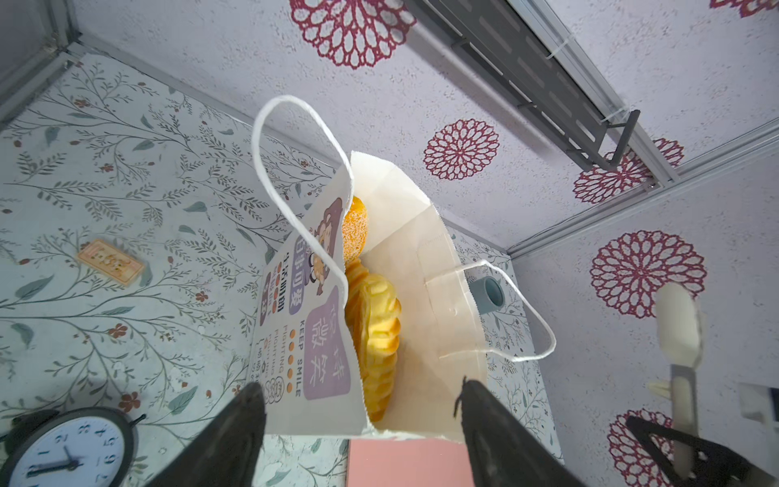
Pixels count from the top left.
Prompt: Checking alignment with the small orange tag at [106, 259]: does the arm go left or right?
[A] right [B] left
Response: B

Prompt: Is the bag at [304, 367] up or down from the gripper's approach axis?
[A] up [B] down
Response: B

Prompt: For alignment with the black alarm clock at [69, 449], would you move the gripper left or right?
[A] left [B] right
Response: A

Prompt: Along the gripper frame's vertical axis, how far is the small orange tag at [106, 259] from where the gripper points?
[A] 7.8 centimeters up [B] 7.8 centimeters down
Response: B

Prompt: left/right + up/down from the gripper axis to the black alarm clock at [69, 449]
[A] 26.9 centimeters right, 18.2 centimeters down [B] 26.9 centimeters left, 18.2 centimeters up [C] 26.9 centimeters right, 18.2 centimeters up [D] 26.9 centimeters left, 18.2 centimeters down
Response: D

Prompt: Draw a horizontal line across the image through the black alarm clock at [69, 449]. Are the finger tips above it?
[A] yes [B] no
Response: A

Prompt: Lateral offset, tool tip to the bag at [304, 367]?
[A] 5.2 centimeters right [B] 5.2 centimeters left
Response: B

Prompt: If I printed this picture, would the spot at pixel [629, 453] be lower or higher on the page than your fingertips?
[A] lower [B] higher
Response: A

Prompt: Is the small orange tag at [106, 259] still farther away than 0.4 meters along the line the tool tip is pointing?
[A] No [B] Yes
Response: A

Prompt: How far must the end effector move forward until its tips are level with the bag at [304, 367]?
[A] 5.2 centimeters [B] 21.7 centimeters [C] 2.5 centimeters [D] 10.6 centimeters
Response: D

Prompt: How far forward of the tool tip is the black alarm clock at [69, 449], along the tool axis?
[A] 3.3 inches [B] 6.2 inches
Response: A

